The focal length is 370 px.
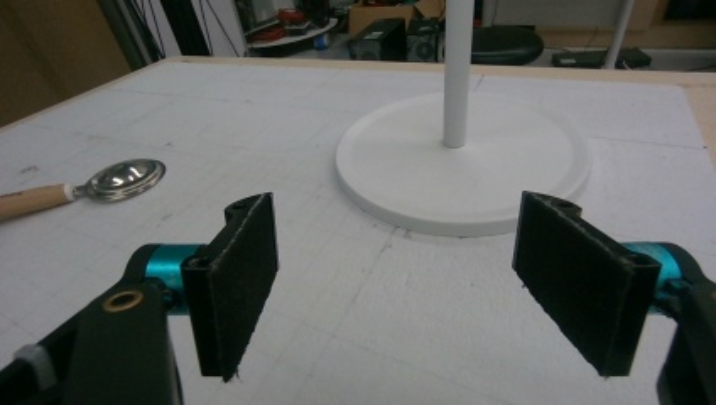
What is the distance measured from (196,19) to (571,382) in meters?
1.70

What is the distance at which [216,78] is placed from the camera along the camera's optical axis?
0.58 m

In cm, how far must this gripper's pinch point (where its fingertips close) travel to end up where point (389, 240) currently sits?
13.9

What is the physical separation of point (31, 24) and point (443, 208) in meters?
2.06

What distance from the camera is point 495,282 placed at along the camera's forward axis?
213mm

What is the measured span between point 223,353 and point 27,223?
1.202 ft

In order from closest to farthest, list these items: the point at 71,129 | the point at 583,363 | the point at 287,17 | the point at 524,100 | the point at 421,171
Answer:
the point at 583,363 → the point at 421,171 → the point at 524,100 → the point at 71,129 → the point at 287,17

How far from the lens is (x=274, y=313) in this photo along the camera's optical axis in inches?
8.49

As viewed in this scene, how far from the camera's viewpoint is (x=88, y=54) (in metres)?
1.74

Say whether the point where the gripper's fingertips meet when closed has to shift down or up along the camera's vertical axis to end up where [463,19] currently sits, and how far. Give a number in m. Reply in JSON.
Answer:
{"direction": "up", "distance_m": 0.133}

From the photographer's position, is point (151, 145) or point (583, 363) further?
point (151, 145)

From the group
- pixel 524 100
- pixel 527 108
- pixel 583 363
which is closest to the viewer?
pixel 583 363

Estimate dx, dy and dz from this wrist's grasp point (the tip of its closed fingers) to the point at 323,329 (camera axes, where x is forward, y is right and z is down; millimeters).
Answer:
(91, -28, 64)

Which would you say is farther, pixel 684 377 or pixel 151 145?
pixel 151 145

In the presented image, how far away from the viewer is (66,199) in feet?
1.11

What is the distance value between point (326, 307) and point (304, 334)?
0.066 ft

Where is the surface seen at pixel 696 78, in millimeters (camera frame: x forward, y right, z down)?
(380, 352, -128)

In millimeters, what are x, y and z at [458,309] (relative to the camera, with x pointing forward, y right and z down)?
(202, 55, 59)

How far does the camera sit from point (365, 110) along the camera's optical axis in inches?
16.38

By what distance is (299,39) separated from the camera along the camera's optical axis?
2886 millimetres

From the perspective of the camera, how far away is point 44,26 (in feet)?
5.16

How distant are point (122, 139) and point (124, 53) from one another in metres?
1.86

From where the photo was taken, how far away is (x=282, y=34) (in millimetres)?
2910

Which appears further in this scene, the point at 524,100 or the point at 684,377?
the point at 524,100

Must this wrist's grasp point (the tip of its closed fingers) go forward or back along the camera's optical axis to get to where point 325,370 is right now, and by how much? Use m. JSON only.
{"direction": "forward", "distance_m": 0.072}

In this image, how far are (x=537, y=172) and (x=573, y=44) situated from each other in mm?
2182

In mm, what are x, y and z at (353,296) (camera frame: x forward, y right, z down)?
(218, -2, 56)
